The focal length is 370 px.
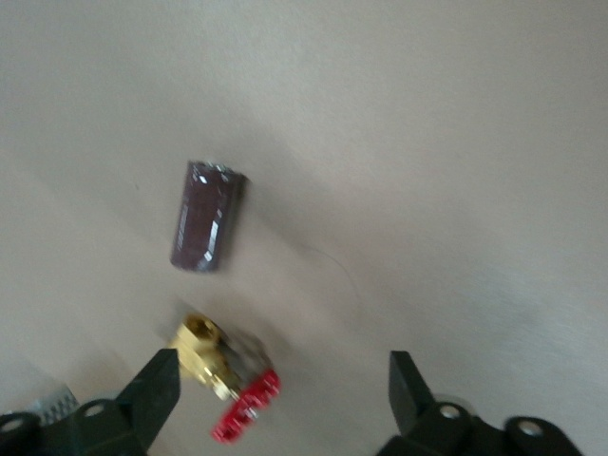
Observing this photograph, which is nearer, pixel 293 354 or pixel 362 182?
pixel 362 182

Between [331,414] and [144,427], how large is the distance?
0.521 feet

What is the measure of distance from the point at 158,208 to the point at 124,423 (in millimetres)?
160

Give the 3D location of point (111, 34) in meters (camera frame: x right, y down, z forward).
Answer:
(-0.118, -0.119, 0.220)

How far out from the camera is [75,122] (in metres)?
0.231

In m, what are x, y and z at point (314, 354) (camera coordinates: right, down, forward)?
(0.005, 0.081, 0.242)

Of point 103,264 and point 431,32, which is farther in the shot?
point 103,264

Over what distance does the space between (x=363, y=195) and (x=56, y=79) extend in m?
0.204

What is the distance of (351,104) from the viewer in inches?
8.36

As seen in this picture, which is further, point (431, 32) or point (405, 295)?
point (405, 295)

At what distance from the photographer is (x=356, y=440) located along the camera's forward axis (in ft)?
0.820

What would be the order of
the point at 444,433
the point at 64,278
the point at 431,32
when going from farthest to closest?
the point at 64,278 → the point at 431,32 → the point at 444,433

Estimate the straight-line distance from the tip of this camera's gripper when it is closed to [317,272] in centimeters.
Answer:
7.9

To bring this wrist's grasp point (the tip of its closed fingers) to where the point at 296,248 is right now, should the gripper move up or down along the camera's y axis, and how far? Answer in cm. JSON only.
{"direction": "up", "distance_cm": 5.2}

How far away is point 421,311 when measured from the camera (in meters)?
0.229

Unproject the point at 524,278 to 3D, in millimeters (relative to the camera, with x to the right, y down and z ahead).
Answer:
(131, 28, 219)

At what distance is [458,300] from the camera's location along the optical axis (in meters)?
0.226

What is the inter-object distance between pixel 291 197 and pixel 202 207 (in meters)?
0.053

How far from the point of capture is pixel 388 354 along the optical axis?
0.237 m

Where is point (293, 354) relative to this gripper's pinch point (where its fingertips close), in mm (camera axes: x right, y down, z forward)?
(1, 19, 79)

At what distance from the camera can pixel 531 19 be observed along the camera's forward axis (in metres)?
0.195

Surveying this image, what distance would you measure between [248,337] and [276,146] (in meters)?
0.126

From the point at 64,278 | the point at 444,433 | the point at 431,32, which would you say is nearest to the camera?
the point at 444,433

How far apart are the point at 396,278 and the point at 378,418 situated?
0.321 ft

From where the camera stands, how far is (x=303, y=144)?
219 millimetres

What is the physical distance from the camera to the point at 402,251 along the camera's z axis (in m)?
0.224

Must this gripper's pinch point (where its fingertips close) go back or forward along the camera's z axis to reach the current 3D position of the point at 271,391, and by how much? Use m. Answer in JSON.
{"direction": "forward", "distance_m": 0.054}
